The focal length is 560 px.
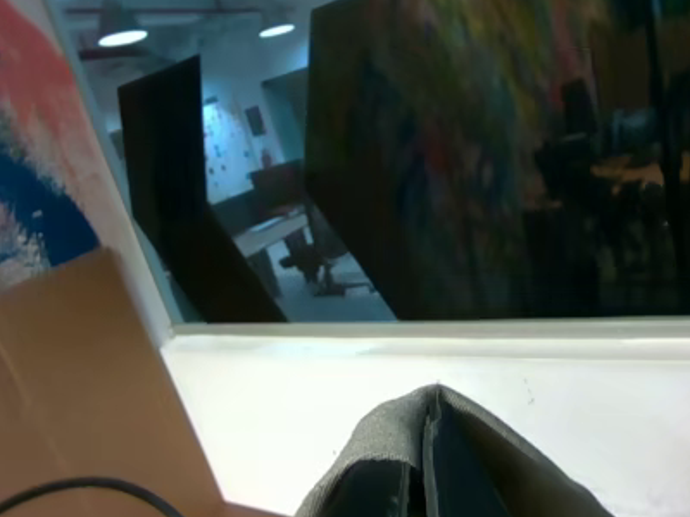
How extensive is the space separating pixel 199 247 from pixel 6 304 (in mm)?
287

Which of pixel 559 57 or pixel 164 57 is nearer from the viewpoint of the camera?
pixel 559 57

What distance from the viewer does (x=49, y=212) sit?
970 mm

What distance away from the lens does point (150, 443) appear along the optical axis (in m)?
1.085

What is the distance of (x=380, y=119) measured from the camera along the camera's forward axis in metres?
0.697

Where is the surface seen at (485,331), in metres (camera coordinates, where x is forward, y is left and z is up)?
(0.702, -0.181, -0.094)

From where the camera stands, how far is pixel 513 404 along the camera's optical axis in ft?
2.259

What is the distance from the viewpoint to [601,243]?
1.933 ft

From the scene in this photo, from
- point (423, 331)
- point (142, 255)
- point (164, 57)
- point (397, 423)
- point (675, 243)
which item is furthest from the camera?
point (142, 255)

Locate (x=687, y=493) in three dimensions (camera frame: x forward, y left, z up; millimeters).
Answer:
(595, -390, -270)

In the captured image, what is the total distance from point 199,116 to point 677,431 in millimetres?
776

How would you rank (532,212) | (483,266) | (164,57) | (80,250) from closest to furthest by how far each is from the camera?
(532,212), (483,266), (164,57), (80,250)

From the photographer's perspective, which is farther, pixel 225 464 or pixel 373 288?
pixel 225 464

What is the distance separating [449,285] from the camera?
72.9cm

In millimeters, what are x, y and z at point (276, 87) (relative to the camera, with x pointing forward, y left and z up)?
(774, 90, 234)

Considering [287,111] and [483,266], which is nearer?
[483,266]

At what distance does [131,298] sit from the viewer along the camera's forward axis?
1.077 m

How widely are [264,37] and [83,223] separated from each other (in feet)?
1.590

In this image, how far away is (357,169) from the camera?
0.746 meters

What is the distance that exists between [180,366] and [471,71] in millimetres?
775

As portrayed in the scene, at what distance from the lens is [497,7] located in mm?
561

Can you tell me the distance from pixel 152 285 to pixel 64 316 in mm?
159

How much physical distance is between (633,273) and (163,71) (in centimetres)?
73.5
